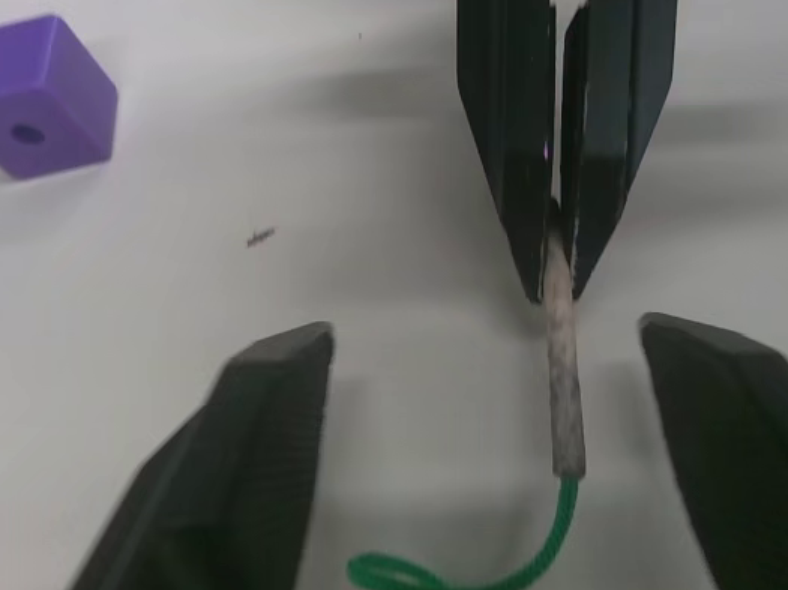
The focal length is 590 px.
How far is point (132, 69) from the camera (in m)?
0.189
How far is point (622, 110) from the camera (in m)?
0.096
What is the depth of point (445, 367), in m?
0.120
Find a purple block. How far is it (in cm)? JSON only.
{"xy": [36, 101], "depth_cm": 14.8}
